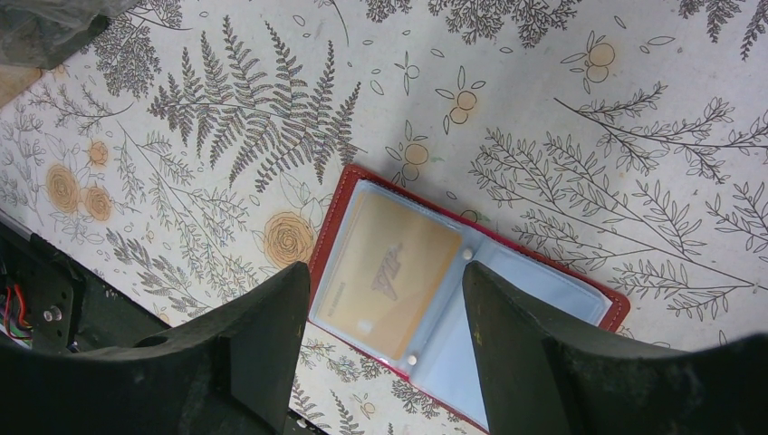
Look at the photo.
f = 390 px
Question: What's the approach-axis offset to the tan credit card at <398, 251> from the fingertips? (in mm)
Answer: roughly 41 millimeters

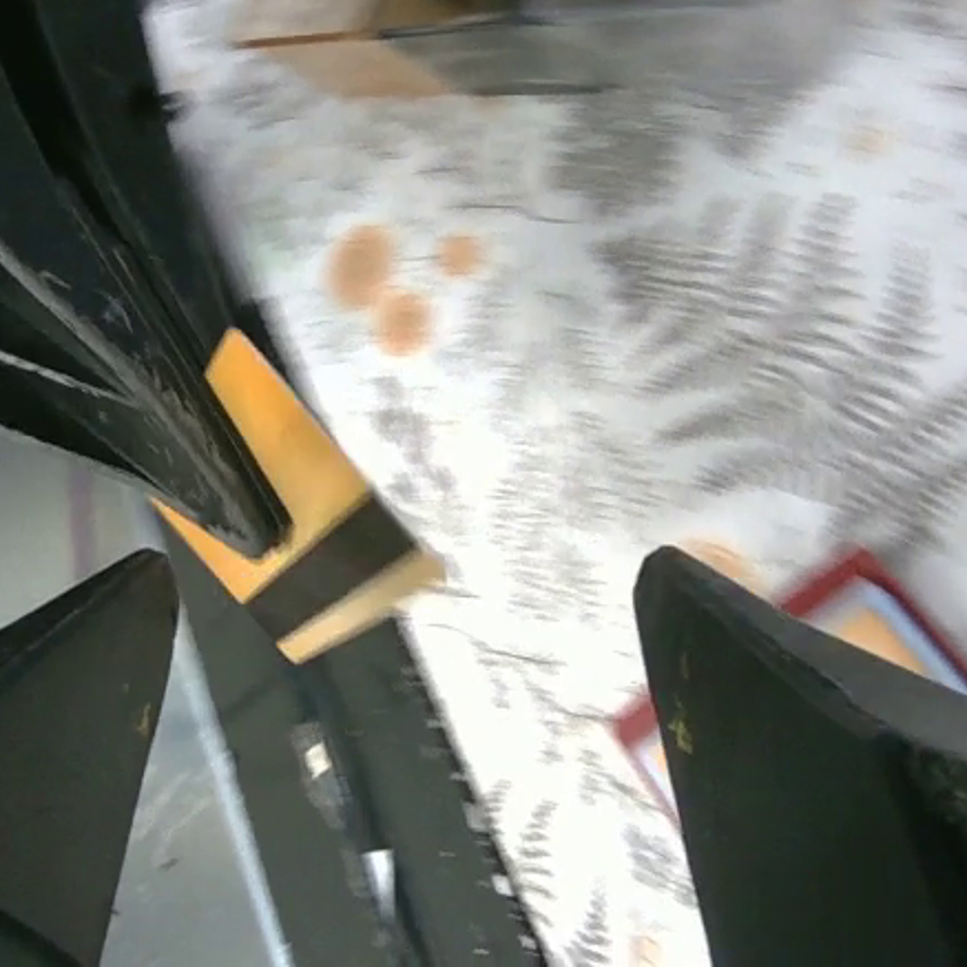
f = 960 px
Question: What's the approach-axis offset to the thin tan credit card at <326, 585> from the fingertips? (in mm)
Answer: roughly 15 millimeters

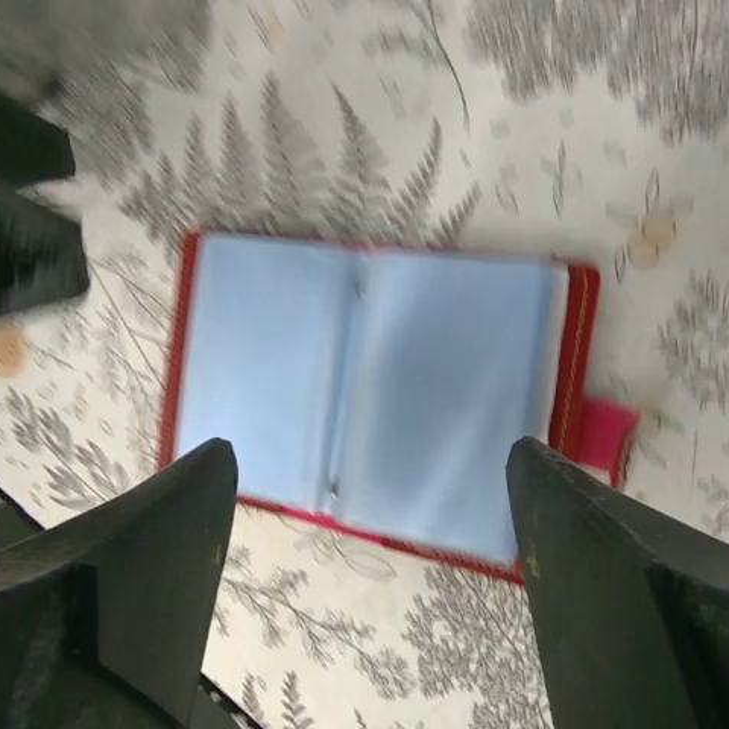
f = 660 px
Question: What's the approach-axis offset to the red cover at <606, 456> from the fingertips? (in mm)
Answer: roughly 28 millimeters

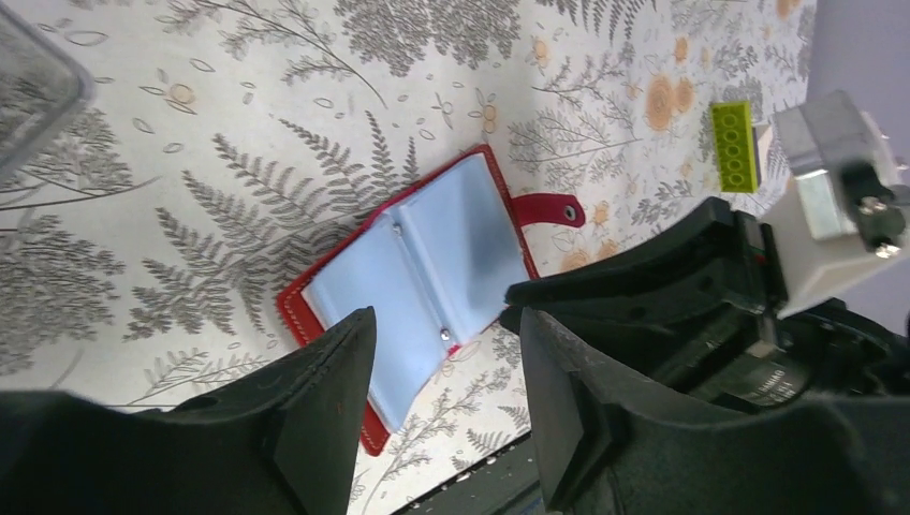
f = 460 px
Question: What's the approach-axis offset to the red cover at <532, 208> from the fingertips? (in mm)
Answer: roughly 130 millimeters

